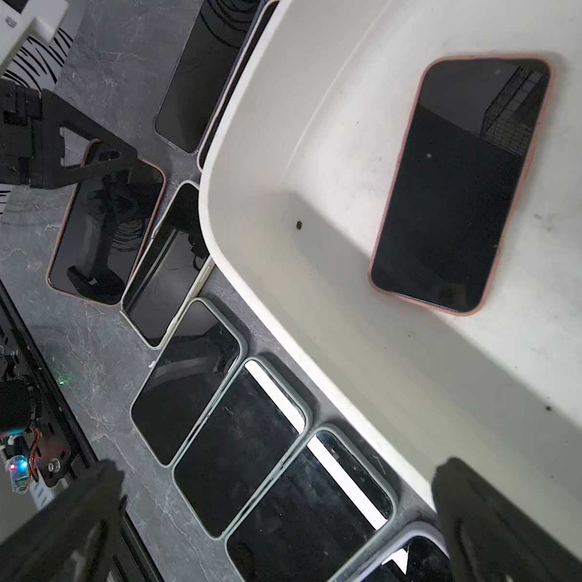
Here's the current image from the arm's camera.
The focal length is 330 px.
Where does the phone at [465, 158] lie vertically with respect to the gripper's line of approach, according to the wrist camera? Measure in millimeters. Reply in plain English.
It's 65 millimeters up.
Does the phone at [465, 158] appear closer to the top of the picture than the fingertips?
Yes.
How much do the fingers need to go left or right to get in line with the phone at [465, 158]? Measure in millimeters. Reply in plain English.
Approximately 117 millimeters to the right.
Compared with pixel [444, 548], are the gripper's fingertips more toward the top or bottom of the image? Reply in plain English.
The gripper's fingertips are closer to the top edge than pixel [444, 548].
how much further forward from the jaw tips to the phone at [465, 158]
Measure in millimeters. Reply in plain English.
Roughly 160 millimeters.
